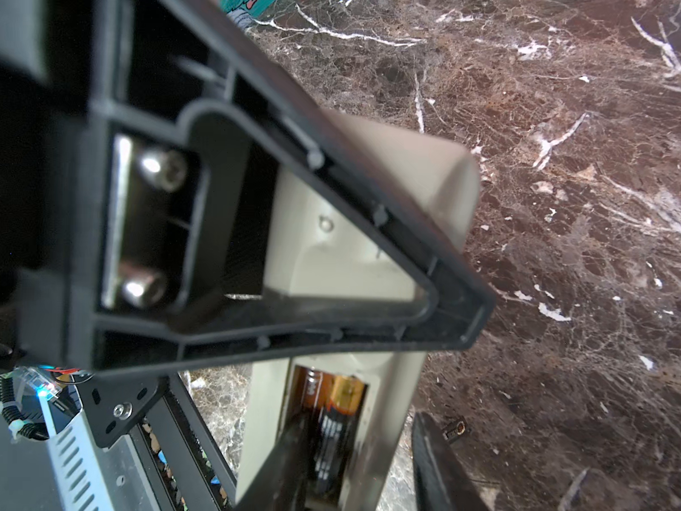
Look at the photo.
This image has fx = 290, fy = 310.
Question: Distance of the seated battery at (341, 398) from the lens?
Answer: 8.0 cm

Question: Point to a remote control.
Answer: (432, 185)

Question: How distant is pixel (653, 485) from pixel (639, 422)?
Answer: 3.1 cm

